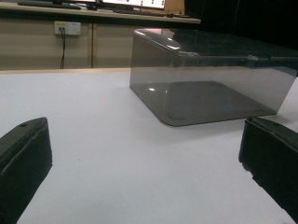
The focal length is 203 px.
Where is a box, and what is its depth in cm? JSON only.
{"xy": [211, 81], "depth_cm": 25.7}
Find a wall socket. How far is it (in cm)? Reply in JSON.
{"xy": [67, 28], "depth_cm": 133.7}
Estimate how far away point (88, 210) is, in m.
0.159
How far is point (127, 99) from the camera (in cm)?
34.2
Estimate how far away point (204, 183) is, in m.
0.193
